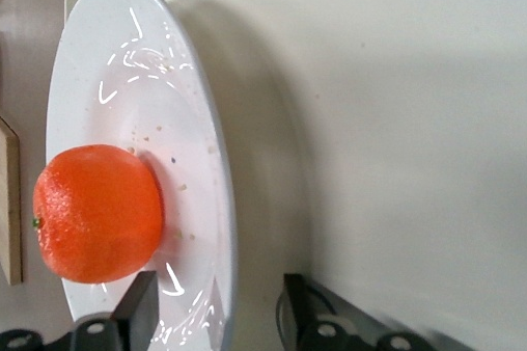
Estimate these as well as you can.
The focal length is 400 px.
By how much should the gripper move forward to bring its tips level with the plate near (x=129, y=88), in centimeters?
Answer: approx. 6.8 centimeters
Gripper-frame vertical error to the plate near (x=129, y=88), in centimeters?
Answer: up 8.5 centimeters
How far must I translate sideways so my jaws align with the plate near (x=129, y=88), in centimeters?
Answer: left 5.5 centimeters
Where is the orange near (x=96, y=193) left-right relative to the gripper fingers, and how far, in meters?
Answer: left 0.061 meters
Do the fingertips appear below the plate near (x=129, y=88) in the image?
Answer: yes
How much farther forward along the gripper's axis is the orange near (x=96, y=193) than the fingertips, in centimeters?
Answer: approx. 2.9 centimeters
